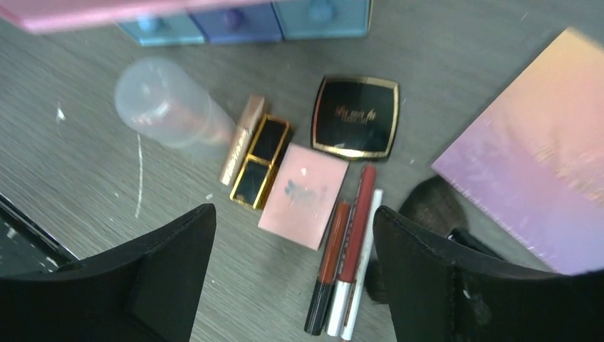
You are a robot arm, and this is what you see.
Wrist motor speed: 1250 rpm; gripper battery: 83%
1. gripper axis vs the pink compact located at (302, 196): inside 0.035 m? Reply YES or NO.
NO
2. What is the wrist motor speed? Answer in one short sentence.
The wrist motor speed is 1250 rpm.
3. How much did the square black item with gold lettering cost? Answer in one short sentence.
I can't tell its price from the photo.
4. Is the target, the black compact located at (355, 116), left or right of where the fingers are?
right
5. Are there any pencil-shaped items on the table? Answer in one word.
Yes
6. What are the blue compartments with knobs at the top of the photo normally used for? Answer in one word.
Storage
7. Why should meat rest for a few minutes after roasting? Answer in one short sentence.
Resting helps the meat hold on to its juices when it is cut.
